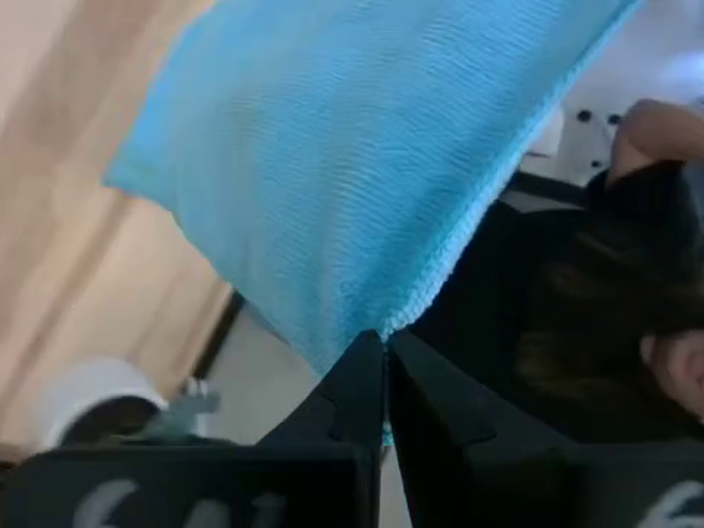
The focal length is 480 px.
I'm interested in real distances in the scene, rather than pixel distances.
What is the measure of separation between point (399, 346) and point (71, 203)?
36.7cm

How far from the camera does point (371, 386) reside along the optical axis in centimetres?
7.5

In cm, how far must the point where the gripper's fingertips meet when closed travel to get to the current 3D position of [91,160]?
35.7

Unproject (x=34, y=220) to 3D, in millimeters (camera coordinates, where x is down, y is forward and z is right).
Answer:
(-33, 355, -244)

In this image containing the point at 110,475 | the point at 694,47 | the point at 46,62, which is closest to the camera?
the point at 110,475

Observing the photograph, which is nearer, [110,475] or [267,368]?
[110,475]

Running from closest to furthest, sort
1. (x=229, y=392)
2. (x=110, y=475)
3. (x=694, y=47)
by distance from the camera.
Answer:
(x=110, y=475)
(x=229, y=392)
(x=694, y=47)

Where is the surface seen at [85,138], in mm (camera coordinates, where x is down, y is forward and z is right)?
(-99, 368, -211)

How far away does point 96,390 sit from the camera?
350 millimetres

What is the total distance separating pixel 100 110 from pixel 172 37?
0.292 feet

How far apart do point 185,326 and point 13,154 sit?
0.205 metres

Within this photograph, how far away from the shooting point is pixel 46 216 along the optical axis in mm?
360

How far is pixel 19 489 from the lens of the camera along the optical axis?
0.035 metres

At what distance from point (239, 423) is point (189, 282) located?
0.591 ft

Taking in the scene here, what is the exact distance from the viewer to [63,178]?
1.190 feet

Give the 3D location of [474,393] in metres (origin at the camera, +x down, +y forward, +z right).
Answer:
(0.020, 0.073, 0.019)

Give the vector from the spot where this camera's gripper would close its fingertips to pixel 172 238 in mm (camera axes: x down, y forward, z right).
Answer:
(-44, 323, -172)

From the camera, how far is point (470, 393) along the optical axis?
7.3cm

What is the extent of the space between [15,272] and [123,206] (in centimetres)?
9.6

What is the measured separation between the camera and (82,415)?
0.338m

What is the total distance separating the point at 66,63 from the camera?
1.144 feet

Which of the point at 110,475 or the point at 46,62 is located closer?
the point at 110,475

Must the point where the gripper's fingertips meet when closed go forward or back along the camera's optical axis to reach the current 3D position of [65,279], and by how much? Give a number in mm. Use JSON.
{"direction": "forward", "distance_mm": 268}

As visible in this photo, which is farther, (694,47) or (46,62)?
(694,47)

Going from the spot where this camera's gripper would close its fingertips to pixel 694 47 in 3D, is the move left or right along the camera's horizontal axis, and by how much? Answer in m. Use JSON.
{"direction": "right", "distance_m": 1.904}

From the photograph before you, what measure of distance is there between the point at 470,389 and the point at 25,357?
1.344 ft

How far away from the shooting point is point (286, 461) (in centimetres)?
3.4
